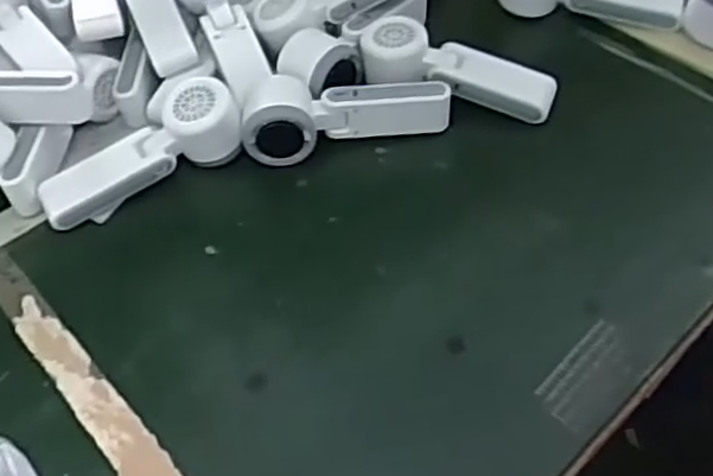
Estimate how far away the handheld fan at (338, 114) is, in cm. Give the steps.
Edges: (241, 119), (447, 127)
Physical size: about 16.9 cm
Size in the image = sqrt((447 - 241)^2 + (127 - 119)^2) = 206 px
Focal length: about 820 px
Distance from the camera = focal length * physical size / size in the image = 820 * 16.9 / 206 = 67.3 cm
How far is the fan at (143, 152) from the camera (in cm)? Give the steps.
Edges: (40, 200), (238, 105)
Physical size: about 17.4 cm
Size in the image = sqrt((238 - 40)^2 + (200 - 105)^2) = 220 px
Distance from the camera = focal length * physical size / size in the image = 820 * 17.4 / 220 = 64.9 cm
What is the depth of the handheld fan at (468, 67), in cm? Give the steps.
Edges: (359, 41), (557, 91)
Physical size: about 17.5 cm
Size in the image = sqrt((557 - 359)^2 + (91 - 41)^2) = 204 px
Distance from the camera = focal length * physical size / size in the image = 820 * 17.5 / 204 = 70.3 cm
